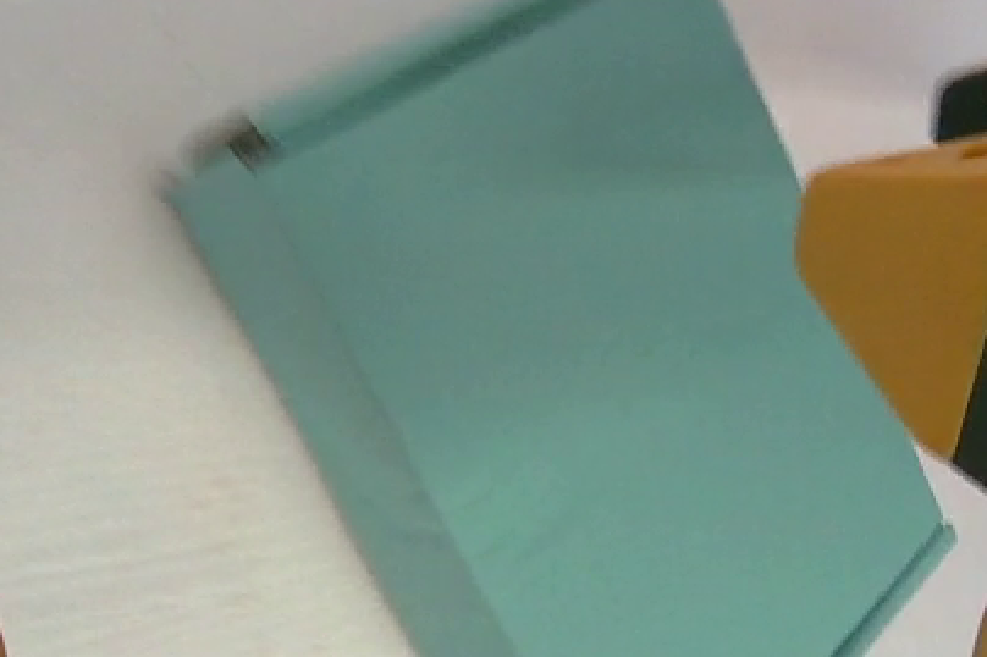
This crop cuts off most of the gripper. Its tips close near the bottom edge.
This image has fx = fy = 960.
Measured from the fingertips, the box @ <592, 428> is 72 mm away.
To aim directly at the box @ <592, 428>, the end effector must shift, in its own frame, down.
